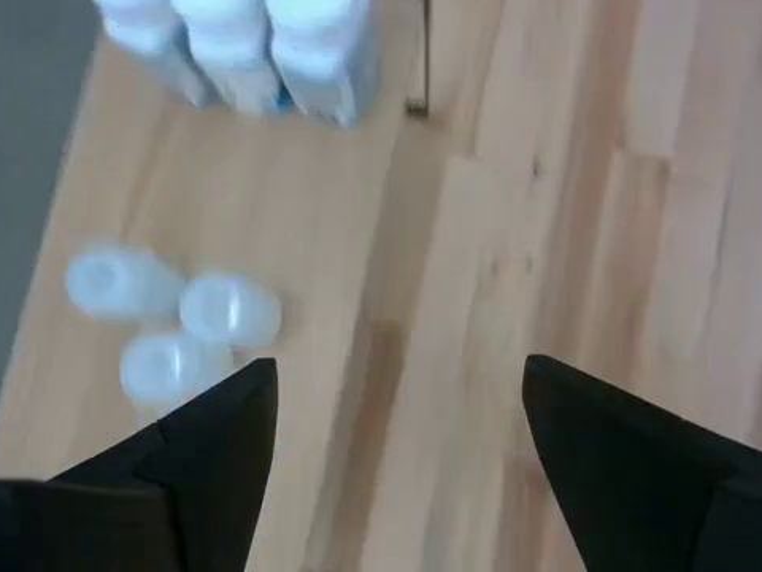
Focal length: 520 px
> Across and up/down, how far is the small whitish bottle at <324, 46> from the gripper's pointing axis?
It's 0.023 m left and 0.080 m up in the gripper's frame.
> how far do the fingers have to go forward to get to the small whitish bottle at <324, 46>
0.157 m more.
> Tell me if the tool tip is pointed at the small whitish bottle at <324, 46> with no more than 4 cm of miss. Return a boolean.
False
